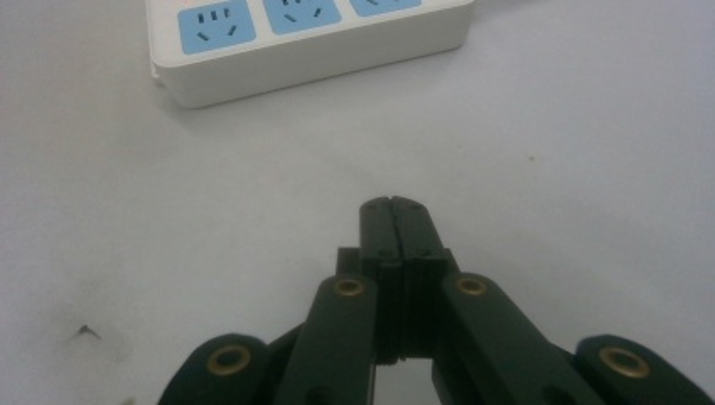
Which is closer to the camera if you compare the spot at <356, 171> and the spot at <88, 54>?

The spot at <356, 171> is nearer.

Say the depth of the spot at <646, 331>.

The spot at <646, 331> sits about 13.7 centimetres away.

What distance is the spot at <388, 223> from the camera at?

About 9.6 centimetres.

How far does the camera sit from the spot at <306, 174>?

The camera is 17.0 centimetres from the spot at <306, 174>.

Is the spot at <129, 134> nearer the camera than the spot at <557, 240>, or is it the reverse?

The spot at <557, 240> is closest.

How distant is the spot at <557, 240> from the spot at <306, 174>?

About 11.3 centimetres apart.

